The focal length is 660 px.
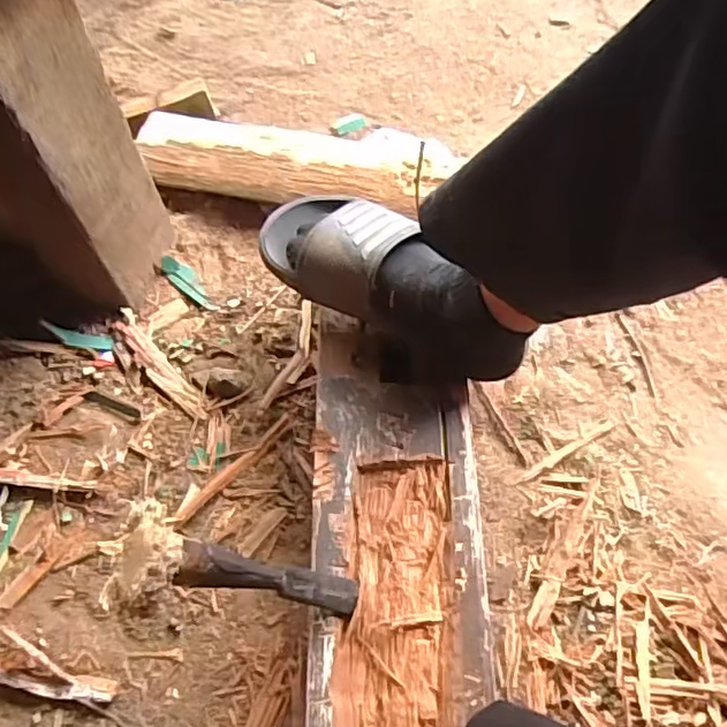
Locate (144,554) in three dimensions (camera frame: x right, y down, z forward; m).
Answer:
(-0.128, 0.112, 0.382)

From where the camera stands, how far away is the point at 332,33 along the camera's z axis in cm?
95.1

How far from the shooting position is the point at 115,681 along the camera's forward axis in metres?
0.53

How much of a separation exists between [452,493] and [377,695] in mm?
164

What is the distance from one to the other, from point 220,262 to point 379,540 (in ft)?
1.27

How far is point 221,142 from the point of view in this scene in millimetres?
769

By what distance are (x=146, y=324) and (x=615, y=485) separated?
505mm

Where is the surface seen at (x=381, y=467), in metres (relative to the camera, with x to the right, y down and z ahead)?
(0.016, 0.088, 0.558)

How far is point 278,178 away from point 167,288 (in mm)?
179

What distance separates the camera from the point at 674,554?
57.4 centimetres

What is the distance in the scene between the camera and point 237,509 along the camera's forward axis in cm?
59.9

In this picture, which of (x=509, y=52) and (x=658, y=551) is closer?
(x=658, y=551)

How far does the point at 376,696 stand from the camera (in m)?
0.48

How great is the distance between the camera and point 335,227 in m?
0.57

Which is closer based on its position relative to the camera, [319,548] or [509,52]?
[319,548]

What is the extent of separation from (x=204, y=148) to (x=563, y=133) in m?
0.56

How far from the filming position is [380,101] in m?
0.89

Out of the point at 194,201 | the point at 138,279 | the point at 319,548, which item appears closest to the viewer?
the point at 319,548

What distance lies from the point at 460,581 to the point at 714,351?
37.7 centimetres

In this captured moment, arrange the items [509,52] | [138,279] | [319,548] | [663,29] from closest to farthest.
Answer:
[663,29] < [319,548] < [138,279] < [509,52]

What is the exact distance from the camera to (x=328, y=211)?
0.62 m

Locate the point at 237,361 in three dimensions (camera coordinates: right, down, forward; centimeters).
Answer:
(-13.1, -0.2, 68.1)
